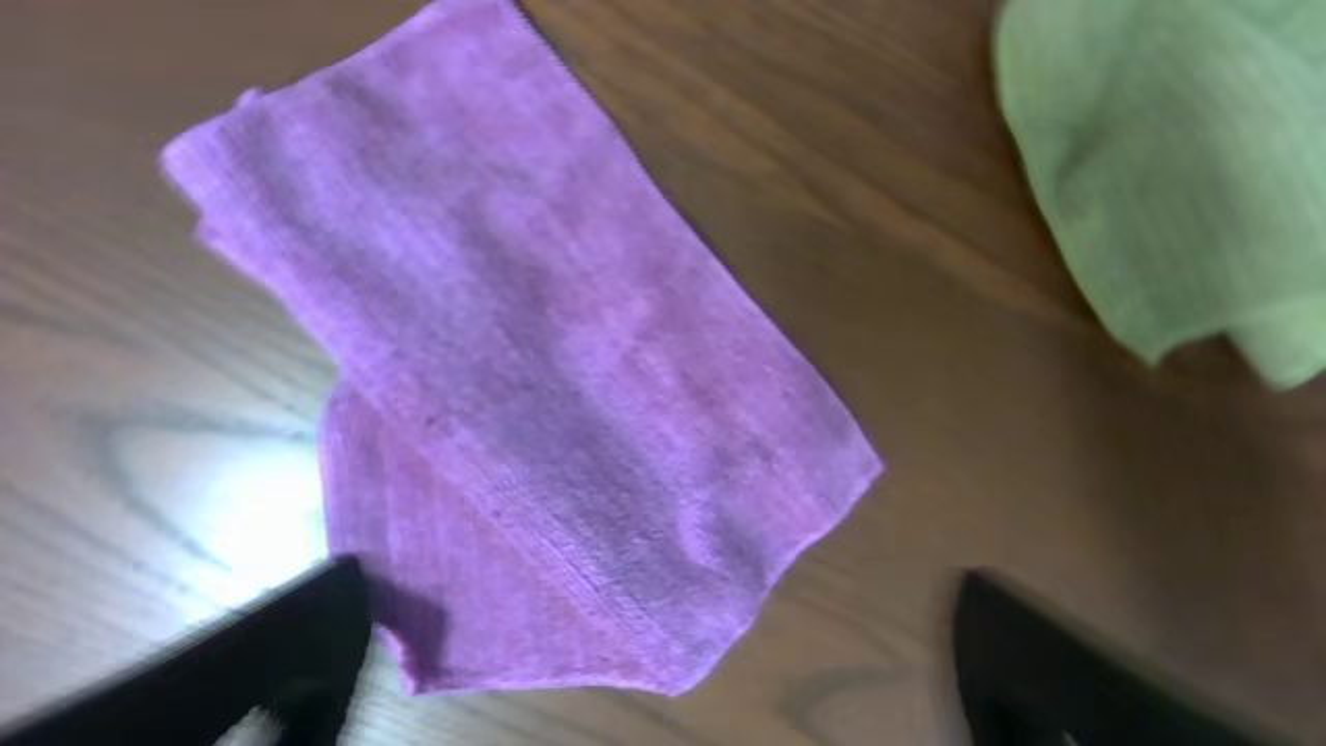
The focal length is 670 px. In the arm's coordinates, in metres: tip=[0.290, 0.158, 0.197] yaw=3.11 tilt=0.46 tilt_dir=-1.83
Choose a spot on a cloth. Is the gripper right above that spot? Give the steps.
Cloth: pixel (595, 452)
Spot straight below the gripper: (609, 456)
Offset right in the image ≈ -0.006 m
Offset up in the image ≈ 0.001 m
Image right, in the arm's axes = (cos(yaw), sin(yaw)) = (cos(3.11), sin(3.11)) = (-1.000, 0.032)
Image up, in the arm's axes = (-sin(yaw), cos(yaw)) = (-0.032, -1.000)
Move = offset right × image right + offset up × image up = -0.006 × (-1.000, 0.032) + 0.001 × (-0.032, -1.000) = (0.006, -0.001) m
New position = tip + move = (0.290, 0.158) + (0.006, -0.001) = (0.296, 0.157) m
Length of the move = √(0.006² + (-0.001)²) = 0.006 m
Lined up (within 0.02 m)? 0.006 < 0.02, so yes
